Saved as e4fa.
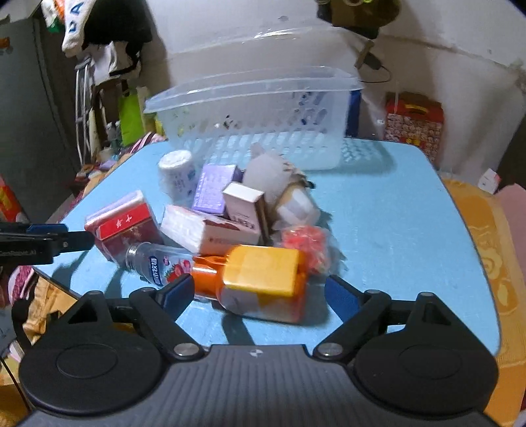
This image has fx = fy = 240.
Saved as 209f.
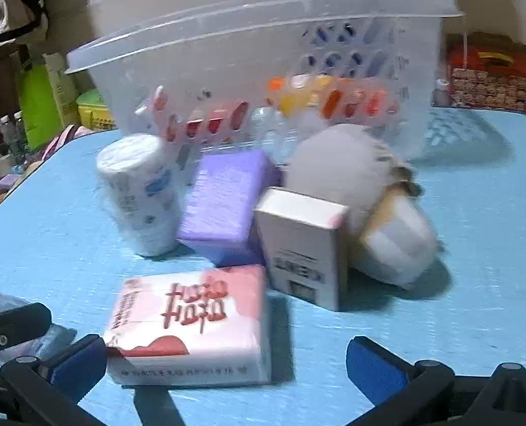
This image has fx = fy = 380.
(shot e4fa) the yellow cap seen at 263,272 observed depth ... 14.5cm
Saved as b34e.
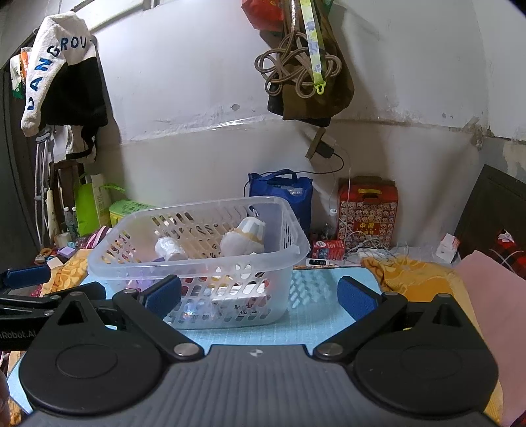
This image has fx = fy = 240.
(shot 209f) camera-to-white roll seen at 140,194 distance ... 19.1cm
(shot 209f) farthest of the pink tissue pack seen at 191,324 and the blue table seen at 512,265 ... the blue table
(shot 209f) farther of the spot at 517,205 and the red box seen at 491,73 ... the red box seen at 491,73
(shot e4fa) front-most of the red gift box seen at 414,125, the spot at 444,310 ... the spot at 444,310
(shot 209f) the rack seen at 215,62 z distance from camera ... 22.6cm
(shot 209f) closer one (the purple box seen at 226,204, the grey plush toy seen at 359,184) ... the grey plush toy
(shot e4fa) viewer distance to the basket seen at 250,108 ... 26.3cm
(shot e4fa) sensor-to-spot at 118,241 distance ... 19.8cm
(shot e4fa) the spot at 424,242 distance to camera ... 20.1cm
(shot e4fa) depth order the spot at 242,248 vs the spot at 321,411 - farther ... the spot at 242,248
